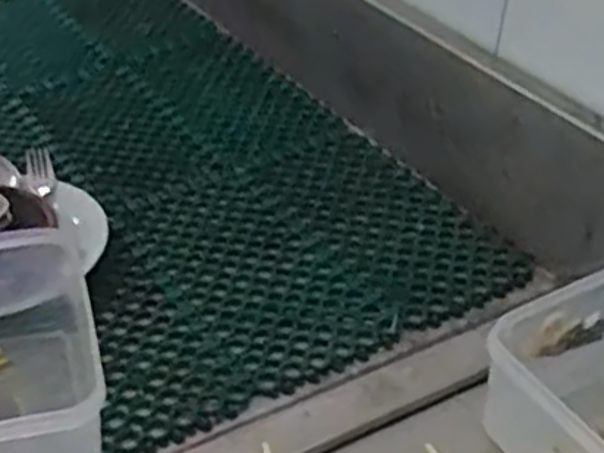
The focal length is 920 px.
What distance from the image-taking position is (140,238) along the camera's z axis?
0.89 metres

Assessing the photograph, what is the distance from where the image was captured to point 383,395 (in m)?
0.72

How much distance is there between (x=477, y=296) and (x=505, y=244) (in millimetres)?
82

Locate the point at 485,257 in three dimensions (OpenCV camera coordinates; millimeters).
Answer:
(169, 31, 881)

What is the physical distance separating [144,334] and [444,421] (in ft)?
0.87

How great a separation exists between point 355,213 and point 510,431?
34.5cm

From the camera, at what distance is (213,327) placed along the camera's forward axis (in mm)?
799

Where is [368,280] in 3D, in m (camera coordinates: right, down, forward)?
(0.060, 0.051, 0.851)

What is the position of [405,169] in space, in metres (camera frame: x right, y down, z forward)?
(0.105, -0.057, 0.986)

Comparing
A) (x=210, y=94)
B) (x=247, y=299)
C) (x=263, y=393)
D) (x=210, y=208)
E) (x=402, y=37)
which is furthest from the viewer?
(x=210, y=94)

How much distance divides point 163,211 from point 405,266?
0.24 meters

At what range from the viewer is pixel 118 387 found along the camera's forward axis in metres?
0.73

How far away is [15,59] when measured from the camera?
1189mm

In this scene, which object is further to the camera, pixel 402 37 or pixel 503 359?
pixel 402 37

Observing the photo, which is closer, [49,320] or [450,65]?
[49,320]

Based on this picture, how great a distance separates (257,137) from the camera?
1.04 metres

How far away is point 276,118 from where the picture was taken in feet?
3.50

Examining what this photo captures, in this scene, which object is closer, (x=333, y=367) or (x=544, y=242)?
(x=333, y=367)

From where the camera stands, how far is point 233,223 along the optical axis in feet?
3.00

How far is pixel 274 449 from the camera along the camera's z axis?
67.5 cm

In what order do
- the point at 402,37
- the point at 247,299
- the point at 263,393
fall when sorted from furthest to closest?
1. the point at 402,37
2. the point at 247,299
3. the point at 263,393

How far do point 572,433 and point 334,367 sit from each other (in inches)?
8.36

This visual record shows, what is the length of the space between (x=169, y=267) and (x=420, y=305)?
9.14 inches
